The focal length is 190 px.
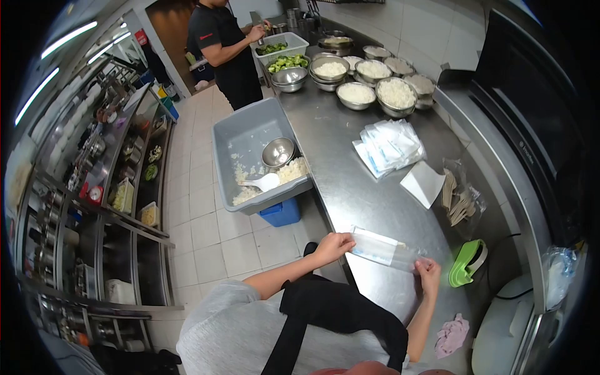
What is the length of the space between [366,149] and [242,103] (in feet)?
3.407

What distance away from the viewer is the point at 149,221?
1.328 metres

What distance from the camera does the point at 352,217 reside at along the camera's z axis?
1.788 ft

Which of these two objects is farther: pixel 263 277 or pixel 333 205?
pixel 333 205

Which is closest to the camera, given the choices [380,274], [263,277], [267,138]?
[263,277]

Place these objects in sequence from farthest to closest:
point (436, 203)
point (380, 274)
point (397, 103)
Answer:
point (397, 103) → point (436, 203) → point (380, 274)

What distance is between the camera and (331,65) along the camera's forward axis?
71.7 cm

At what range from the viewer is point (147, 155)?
1643 mm

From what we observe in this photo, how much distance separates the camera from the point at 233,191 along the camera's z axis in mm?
861

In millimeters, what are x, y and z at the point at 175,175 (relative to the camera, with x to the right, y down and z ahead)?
(-1375, -218, 1796)

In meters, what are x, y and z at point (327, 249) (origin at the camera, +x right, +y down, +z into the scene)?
(0.064, 0.130, 0.443)

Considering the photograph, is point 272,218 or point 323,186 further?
point 272,218

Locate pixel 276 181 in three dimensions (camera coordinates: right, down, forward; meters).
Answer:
(-0.101, -0.060, 0.817)

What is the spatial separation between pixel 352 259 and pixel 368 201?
18.0 cm

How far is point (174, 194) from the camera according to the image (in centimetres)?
167.8

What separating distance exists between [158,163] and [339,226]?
2.044 metres

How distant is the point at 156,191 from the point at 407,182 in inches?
81.14

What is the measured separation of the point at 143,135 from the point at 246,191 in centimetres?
164.1

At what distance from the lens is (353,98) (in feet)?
2.216

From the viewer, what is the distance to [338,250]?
0.450 metres

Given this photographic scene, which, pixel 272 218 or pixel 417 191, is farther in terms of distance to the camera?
pixel 272 218

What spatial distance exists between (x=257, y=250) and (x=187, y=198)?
2.982 feet

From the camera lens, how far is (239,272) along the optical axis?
130.1 centimetres
